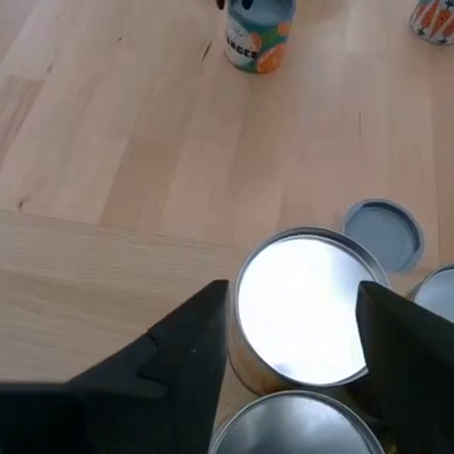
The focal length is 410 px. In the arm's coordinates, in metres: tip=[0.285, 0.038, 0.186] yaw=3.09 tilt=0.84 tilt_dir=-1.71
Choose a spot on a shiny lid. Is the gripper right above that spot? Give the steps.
Shiny lid: at (303, 273)
Spot straight below the gripper: (267, 339)
Error right in the picture ≈ 0.016 m
Error up in the picture ≈ 0.029 m
Picture right, in the arm's axes = (cos(yaw), sin(yaw)) = (cos(3.09), sin(3.09)) = (-0.999, 0.052)
Picture up, in the arm's axes = (-sin(yaw), cos(yaw)) = (-0.052, -0.999)
Move = error right × picture right + error up × picture up = 0.016 × (-0.999, 0.052) + 0.029 × (-0.052, -0.999) = (-0.017, -0.028) m
New position = tip + move = (0.285, 0.038) + (-0.017, -0.028) = (0.268, 0.010) m
Distance to move = √((-0.017)² + (-0.028)²) = 0.033 m
Lined up (within 0.02 m)? 0.033 ≥ 0.02, so no
